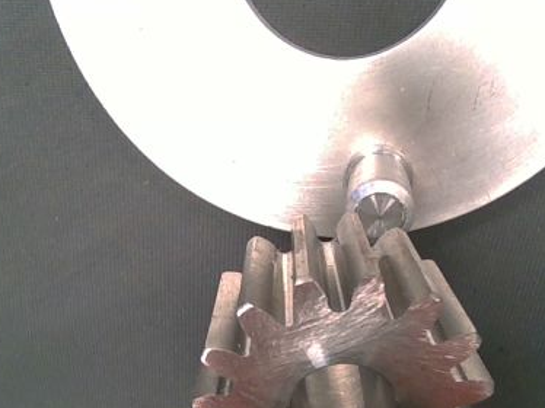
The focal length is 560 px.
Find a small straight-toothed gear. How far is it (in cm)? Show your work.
Location: (318, 312)
Edges: (209, 334), (479, 401)
Size in the image = sqrt((479 - 209)^2 + (401 - 334)^2) = 278 px
Actual size: about 3.7 cm
Distance = focal length * actual size / size in the image = 560 * 3.7 / 278 = 7.5 cm
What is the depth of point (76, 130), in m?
0.146
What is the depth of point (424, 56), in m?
0.123
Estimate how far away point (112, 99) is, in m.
0.134
